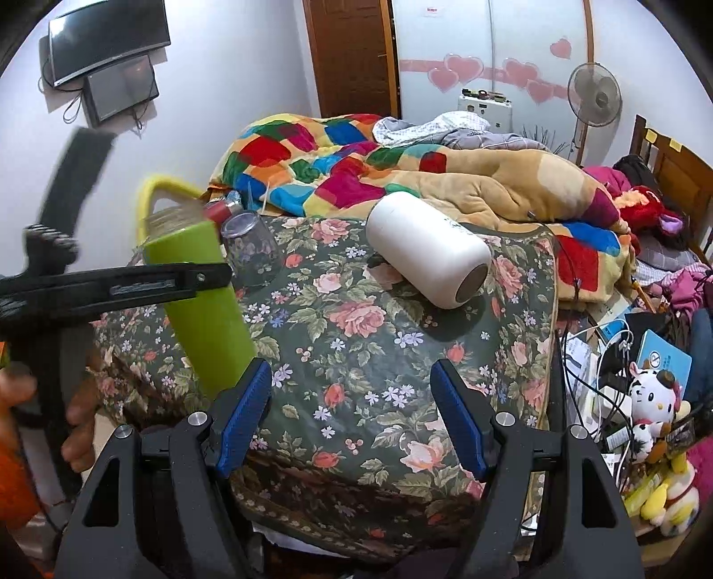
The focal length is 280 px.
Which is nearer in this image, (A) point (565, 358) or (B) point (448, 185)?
(A) point (565, 358)

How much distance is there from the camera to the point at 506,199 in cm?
52.8

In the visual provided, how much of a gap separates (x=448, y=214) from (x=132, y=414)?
74.5 centimetres

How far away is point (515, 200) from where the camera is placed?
520mm

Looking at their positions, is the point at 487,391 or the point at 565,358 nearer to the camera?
the point at 487,391

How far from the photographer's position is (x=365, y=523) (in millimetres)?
236

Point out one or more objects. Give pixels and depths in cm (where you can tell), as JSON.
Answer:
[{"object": "white tumbler", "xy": [428, 258], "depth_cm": 25.0}, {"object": "floral table", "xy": [379, 356], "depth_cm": 26.7}, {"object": "clear glass", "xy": [252, 254]}, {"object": "patchwork quilt", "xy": [357, 169], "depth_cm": 70.9}, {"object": "green cup", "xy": [201, 303], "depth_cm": 17.2}]

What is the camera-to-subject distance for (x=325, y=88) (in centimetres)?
222.8

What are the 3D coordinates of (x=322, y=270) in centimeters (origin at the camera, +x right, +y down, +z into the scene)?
(-3.2, -3.2, 35.8)

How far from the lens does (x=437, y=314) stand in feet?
0.948

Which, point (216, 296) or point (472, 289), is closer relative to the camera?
point (216, 296)

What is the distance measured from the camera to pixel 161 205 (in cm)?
122.2

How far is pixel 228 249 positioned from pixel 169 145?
1.413m

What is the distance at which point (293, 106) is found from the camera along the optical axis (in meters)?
2.151

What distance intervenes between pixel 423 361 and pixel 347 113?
286.8 cm

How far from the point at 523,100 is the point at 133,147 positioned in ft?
7.964

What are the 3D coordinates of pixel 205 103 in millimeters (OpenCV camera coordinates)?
(-896, -1209, 1252)

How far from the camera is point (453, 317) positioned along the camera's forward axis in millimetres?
282
